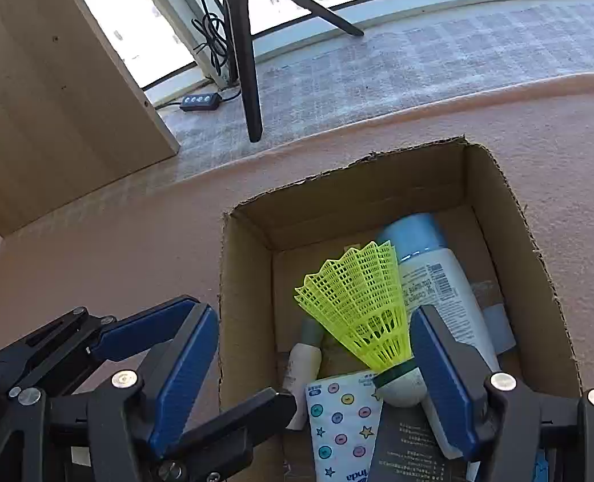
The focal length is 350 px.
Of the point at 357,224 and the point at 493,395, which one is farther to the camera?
the point at 357,224

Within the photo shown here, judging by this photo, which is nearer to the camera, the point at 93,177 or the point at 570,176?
the point at 570,176

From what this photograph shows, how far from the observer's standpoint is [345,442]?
164 millimetres

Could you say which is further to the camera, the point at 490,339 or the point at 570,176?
the point at 570,176

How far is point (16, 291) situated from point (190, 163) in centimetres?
40.1

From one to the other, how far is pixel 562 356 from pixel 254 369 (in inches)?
6.76

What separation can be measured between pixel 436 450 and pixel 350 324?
8.5 centimetres

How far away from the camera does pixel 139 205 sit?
387 mm

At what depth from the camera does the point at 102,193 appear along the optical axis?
1.461ft

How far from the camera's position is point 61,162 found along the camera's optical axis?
1.373 ft

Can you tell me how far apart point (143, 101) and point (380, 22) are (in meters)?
0.306

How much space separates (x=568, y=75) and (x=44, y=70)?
56.5 centimetres

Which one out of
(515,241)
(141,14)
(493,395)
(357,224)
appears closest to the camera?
(493,395)

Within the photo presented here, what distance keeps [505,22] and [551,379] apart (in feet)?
1.275

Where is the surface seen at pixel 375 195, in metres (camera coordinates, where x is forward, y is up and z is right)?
(0.227, 0.029, 0.052)

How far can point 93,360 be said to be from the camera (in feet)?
0.460

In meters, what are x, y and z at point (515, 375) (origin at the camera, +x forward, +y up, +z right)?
(0.168, -0.082, 0.127)

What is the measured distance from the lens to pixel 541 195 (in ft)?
0.688

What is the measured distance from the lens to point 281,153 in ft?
1.075

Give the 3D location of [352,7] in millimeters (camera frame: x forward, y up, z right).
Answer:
(386, 308, 70)

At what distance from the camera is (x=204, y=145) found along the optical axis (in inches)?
15.39

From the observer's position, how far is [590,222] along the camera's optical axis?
18.4cm

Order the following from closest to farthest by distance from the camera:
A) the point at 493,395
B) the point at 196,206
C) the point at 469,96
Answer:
the point at 493,395, the point at 469,96, the point at 196,206
